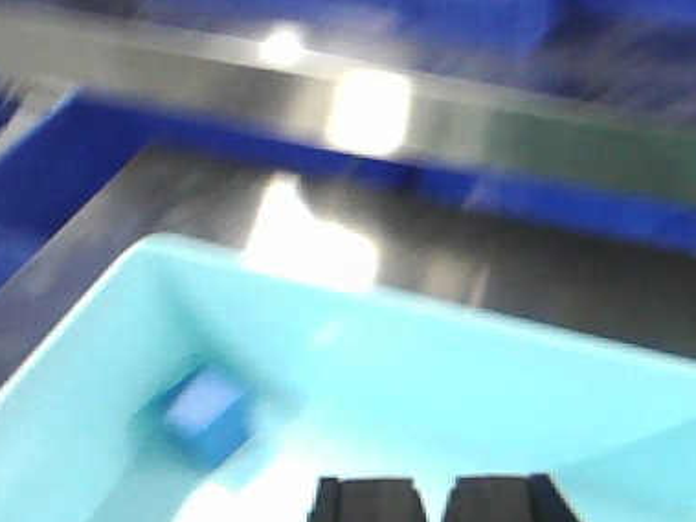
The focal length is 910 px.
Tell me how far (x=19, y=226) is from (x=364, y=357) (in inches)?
31.75

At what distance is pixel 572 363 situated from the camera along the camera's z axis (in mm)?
403

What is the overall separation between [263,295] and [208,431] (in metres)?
0.076

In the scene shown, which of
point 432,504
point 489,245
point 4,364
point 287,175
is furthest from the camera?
point 287,175

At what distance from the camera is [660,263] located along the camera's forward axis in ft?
1.921

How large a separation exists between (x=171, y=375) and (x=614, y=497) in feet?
0.812

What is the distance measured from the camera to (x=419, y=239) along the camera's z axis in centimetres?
62.0

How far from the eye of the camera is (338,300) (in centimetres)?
44.4

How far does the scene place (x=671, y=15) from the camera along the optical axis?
0.643 meters

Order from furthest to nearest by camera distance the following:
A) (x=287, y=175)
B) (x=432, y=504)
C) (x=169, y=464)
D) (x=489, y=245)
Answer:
(x=287, y=175)
(x=489, y=245)
(x=169, y=464)
(x=432, y=504)

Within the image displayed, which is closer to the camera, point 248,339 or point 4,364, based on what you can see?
point 248,339

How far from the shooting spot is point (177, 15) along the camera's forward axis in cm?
67.2

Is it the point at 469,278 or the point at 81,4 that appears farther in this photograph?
the point at 81,4

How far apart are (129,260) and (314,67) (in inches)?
7.66

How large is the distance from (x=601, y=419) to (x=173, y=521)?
220mm

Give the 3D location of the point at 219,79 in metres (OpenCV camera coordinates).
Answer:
(-0.085, -0.122, 0.627)

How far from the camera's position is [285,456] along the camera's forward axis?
1.599ft

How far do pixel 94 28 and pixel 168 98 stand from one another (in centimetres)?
6.9

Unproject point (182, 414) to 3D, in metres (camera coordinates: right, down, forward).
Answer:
(-0.084, 0.079, 0.475)

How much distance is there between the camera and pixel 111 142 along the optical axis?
3.942 feet

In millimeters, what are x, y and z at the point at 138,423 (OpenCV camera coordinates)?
(-112, 88, 502)

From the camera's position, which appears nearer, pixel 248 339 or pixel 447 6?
pixel 248 339

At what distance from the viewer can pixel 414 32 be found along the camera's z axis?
0.624 m
